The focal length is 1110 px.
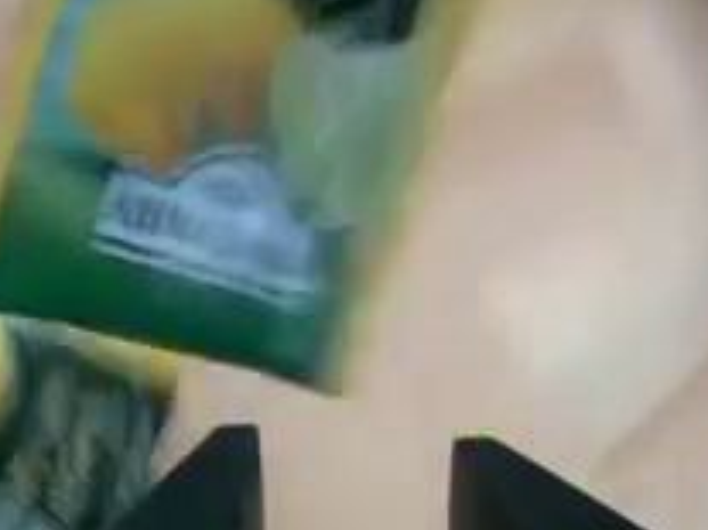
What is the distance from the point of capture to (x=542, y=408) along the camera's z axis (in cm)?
24.7

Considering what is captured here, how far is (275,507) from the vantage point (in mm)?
199

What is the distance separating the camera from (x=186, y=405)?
0.198 meters

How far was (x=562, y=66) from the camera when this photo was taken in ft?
1.020

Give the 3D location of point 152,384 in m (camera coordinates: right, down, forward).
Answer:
(-0.034, 0.020, 0.184)

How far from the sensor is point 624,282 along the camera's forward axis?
0.284 m

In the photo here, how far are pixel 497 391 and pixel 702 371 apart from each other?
0.072 metres

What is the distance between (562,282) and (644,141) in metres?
0.068

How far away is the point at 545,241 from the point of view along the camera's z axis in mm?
274

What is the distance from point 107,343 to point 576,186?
15.2cm

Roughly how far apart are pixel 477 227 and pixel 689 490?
7.9cm

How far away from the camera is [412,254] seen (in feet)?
0.809

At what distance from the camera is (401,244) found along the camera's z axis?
0.246 meters

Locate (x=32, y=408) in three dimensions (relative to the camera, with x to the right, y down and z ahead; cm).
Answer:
(-4.9, 2.2, 16.6)

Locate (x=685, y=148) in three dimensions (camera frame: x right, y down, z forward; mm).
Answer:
(95, -33, 327)

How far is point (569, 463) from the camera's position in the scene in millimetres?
245
